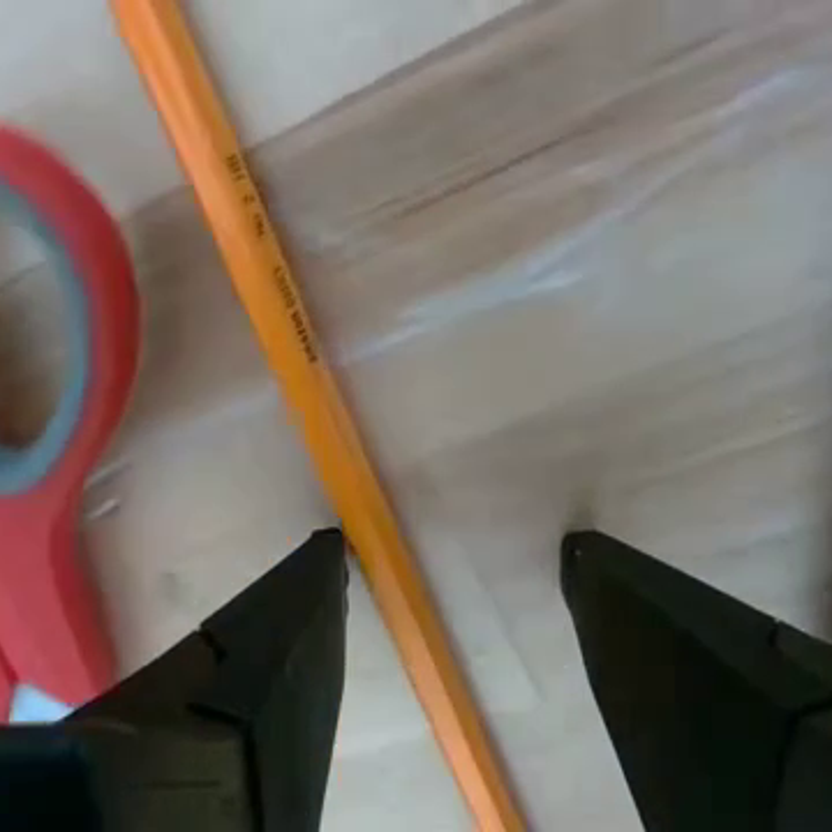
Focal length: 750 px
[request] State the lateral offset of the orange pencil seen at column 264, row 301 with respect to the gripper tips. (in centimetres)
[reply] left by 2.4
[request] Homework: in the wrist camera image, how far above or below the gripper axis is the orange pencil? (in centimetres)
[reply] up by 3.8
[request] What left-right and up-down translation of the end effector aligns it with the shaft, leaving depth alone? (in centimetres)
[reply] left by 1.3, up by 0.6
